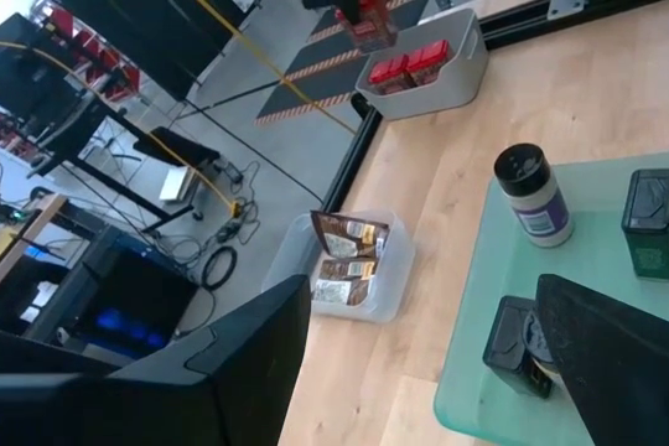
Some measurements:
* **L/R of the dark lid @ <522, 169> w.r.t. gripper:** right
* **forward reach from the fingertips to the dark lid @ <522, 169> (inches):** 9.5
